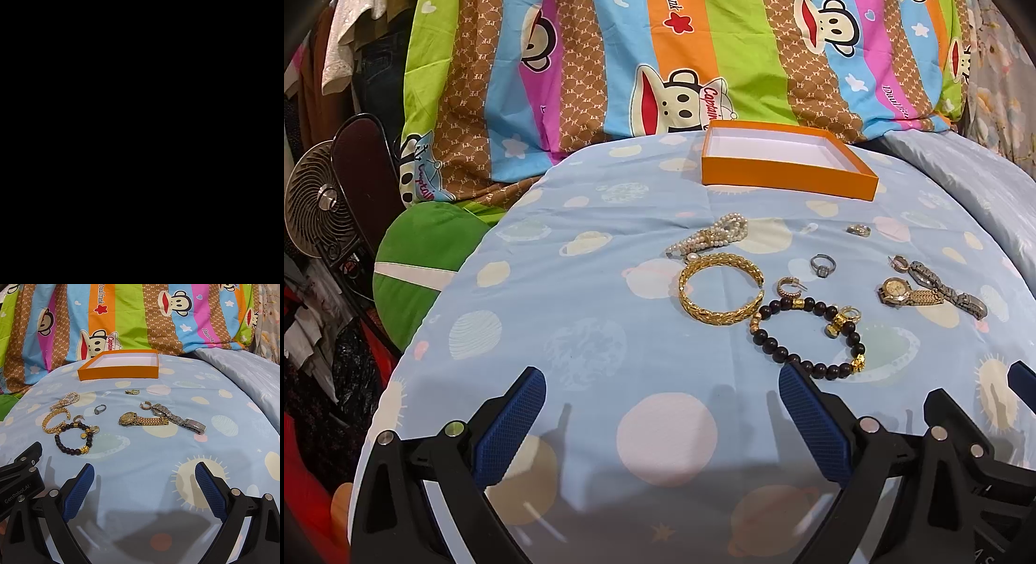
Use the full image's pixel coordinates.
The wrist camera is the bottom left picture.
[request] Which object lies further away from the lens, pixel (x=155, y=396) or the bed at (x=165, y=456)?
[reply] pixel (x=155, y=396)
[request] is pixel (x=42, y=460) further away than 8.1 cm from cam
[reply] yes
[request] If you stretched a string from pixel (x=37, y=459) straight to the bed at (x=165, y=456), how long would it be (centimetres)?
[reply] 14.5 cm
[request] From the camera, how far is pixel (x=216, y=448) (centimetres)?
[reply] 15.1 cm
